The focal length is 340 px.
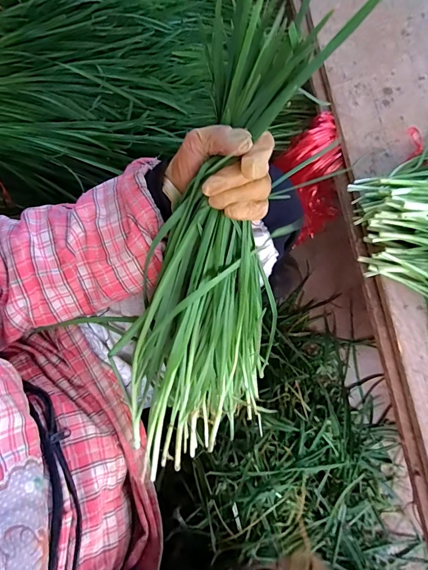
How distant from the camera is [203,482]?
1.866ft

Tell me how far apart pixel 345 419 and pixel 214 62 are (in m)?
0.684

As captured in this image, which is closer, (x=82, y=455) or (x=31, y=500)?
(x=31, y=500)

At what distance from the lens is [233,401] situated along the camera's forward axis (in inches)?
15.05

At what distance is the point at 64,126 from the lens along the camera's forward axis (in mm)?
513

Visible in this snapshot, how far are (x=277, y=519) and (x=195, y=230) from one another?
488 mm

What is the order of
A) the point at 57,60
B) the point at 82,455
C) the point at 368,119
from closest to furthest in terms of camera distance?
the point at 82,455 → the point at 368,119 → the point at 57,60

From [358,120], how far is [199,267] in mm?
353

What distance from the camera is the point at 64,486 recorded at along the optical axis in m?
0.283

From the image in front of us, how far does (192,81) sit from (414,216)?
0.442 meters

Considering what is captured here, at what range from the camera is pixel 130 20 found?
527 mm

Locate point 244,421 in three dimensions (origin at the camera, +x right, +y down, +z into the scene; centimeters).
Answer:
(4.7, 22.8, 61.1)

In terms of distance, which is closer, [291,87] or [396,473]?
[291,87]

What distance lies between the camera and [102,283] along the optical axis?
0.310m

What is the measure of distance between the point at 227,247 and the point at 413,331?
25.1 centimetres

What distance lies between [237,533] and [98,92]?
28.40 inches

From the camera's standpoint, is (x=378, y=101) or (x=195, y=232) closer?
(x=195, y=232)

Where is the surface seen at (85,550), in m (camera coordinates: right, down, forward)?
(-0.108, 0.217, 0.294)

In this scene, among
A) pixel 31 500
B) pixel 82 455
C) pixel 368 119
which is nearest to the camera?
pixel 31 500

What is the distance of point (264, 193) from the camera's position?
281mm

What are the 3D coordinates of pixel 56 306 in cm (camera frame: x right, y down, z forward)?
(-15.1, 1.9, 31.2)

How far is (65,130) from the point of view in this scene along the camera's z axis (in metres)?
0.511

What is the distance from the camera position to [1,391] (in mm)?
240
